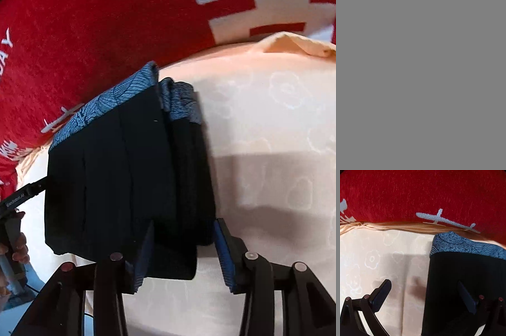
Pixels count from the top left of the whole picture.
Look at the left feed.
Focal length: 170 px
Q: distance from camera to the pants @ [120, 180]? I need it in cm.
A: 16.0 centimetres
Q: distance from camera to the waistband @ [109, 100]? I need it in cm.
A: 17.4 centimetres
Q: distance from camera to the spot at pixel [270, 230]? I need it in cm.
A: 13.9 centimetres
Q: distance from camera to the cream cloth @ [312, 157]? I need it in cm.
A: 12.5 centimetres
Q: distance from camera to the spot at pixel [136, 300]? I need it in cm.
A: 20.0 centimetres
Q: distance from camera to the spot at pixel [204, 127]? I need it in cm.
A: 18.1 centimetres
